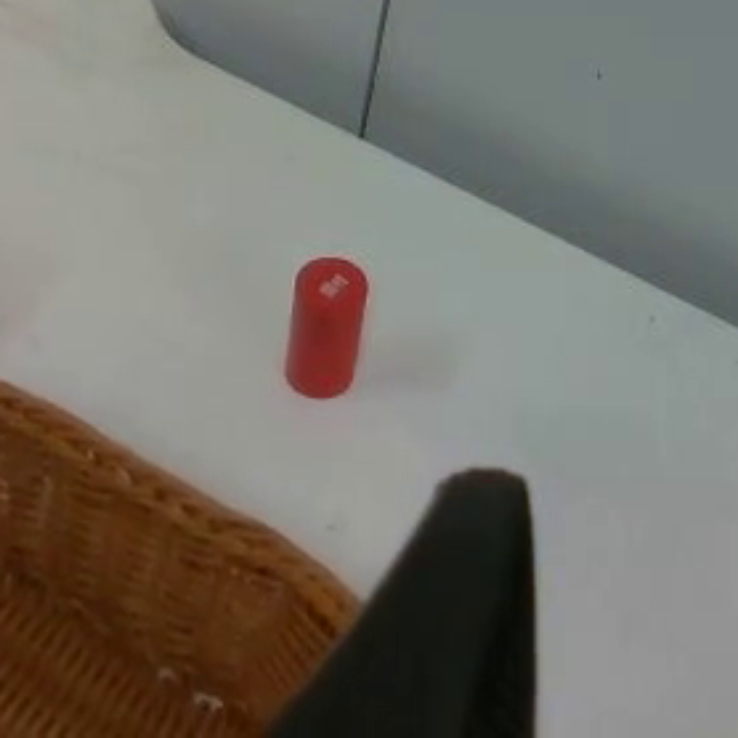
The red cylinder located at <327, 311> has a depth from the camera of 0.637 metres.
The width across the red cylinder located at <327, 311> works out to 0.027 metres.
